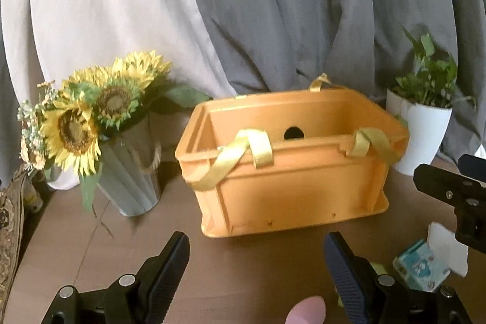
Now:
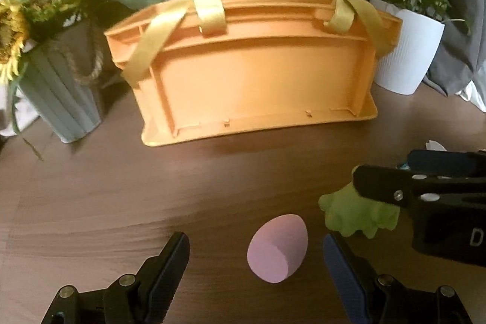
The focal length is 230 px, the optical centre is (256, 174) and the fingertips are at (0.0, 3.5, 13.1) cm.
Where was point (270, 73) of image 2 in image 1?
[304, 189]
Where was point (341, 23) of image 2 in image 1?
[359, 152]
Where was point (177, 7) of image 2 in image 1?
[235, 143]
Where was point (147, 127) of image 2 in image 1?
[206, 220]
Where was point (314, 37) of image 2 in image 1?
[338, 164]
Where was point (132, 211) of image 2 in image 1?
[196, 287]
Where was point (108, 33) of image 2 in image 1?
[180, 158]
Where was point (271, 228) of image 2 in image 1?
[302, 305]
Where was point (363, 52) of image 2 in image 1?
[376, 166]
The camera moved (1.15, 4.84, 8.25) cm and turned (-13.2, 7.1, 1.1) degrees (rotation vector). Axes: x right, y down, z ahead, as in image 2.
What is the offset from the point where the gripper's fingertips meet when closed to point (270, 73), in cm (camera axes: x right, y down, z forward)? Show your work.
In image 1: (304, 189)
Lens distortion: too large to triangulate
Depth ≈ 20.8 cm
Right of the camera ≈ 1.4 cm
Down from the camera ≈ -9.9 cm
Offset = (right, down, depth) − fingertips = (1.4, -9.9, 20.8) − (0.0, 3.5, 13.1) = (1.4, -13.4, 7.7) cm
Between the fingers? no
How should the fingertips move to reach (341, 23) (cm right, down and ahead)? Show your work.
In image 1: (359, 152)
Lens distortion: too large to triangulate
Depth ≈ 15.5 cm
Right of the camera ≈ 7.2 cm
Down from the camera ≈ -12.9 cm
Offset = (right, down, depth) − fingertips = (7.2, -12.9, 15.5) − (0.0, 3.5, 13.1) = (7.2, -16.4, 2.4) cm
Between the fingers? no
